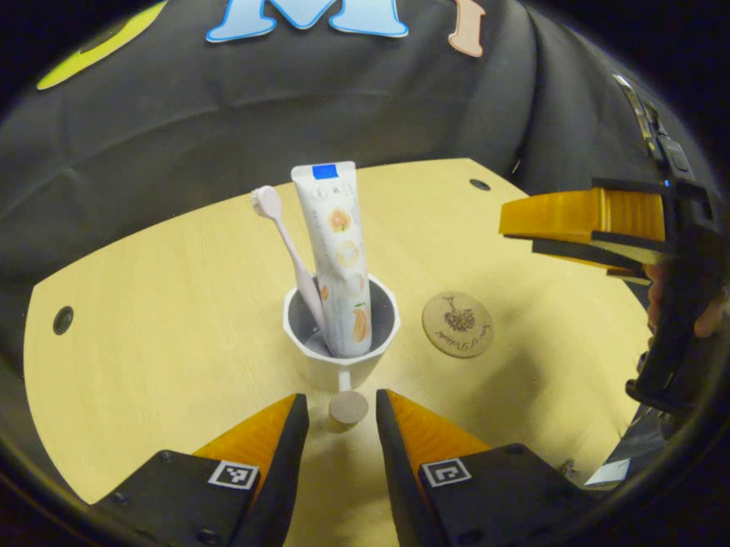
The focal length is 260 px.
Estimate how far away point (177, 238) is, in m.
0.38
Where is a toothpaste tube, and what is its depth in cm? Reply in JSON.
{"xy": [324, 181], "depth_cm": 15.3}
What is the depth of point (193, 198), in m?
0.41
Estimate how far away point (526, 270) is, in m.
0.37
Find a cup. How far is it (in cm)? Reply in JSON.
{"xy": [335, 374], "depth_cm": 18.2}
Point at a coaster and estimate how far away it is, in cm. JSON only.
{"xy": [456, 320], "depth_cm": 30.1}
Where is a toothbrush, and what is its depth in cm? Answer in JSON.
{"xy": [265, 198], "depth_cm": 15.3}
